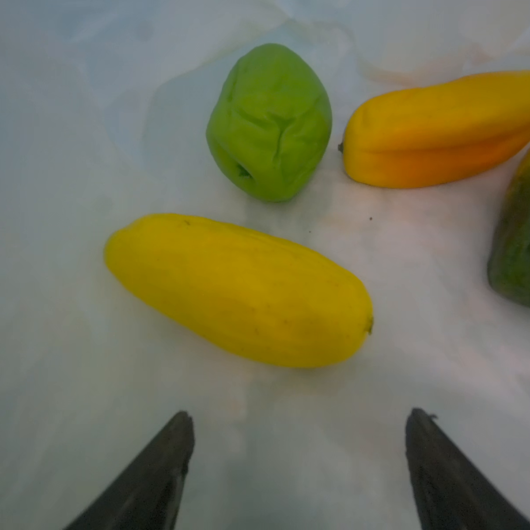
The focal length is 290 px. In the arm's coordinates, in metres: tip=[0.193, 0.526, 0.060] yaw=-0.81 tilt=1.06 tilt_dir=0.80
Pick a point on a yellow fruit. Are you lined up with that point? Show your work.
Yellow fruit: at (240, 289)
Going straight down, the gripper lands at: (303, 437)
Offset right in the image ≈ -0.022 m
Offset up in the image ≈ 0.048 m
Image right, in the arm's axes = (cos(yaw), sin(yaw)) = (cos(-0.81), sin(-0.81)) = (0.689, -0.724)
Image up, in the arm's axes = (-sin(yaw), cos(yaw)) = (0.724, 0.689)
Move = offset right · image right + offset up · image up = -0.022 · (0.689, -0.724) + 0.048 · (0.724, 0.689) = (0.020, 0.049) m
Target = tip + move = (0.193, 0.526) + (0.020, 0.049) = (0.213, 0.575) m
Length of the move = √(0.020² + 0.049²) = 0.053 m
Lined up (within 0.02 m)? 0.053 ≥ 0.02, so no
